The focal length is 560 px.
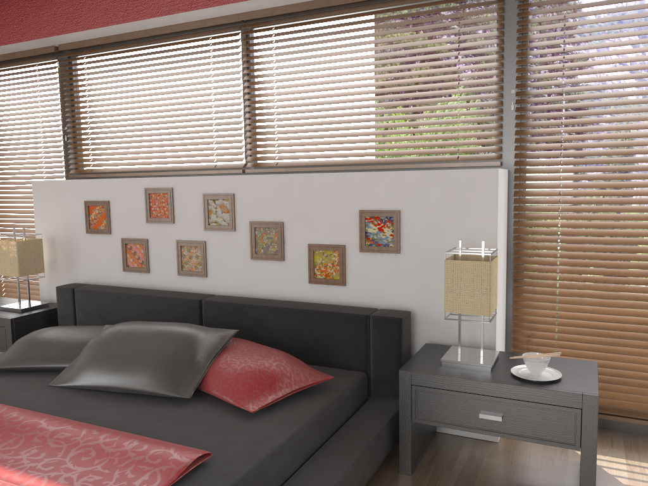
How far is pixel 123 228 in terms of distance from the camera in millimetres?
3314

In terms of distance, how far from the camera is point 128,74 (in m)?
3.53

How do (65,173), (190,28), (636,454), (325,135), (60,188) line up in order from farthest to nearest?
(65,173) > (60,188) > (190,28) > (325,135) > (636,454)

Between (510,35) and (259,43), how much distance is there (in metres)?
1.34

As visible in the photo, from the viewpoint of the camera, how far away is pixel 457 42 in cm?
272

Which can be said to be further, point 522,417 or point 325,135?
point 325,135

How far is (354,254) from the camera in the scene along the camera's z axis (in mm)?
2694

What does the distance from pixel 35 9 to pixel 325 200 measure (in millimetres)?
2398

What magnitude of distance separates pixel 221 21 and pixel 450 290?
2047 millimetres

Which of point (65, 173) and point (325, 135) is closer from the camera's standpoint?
point (325, 135)

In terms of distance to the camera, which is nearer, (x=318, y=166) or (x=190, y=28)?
(x=318, y=166)

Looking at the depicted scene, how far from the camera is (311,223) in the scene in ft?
9.11

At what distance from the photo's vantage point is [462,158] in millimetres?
2701

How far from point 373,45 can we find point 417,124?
0.49 m

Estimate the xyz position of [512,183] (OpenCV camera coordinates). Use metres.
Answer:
(0.89, -0.28, 2.65)

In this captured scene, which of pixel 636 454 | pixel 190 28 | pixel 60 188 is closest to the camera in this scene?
pixel 636 454

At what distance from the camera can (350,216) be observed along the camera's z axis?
2.68 meters

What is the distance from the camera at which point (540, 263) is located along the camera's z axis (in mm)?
2596

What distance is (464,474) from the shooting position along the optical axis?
221 centimetres

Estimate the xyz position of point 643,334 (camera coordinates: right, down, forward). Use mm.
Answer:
(1401, 401, 2462)

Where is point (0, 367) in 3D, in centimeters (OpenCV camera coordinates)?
(-147, 56, 255)

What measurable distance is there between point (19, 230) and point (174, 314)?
1919mm

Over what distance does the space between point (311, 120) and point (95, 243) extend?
60.2 inches
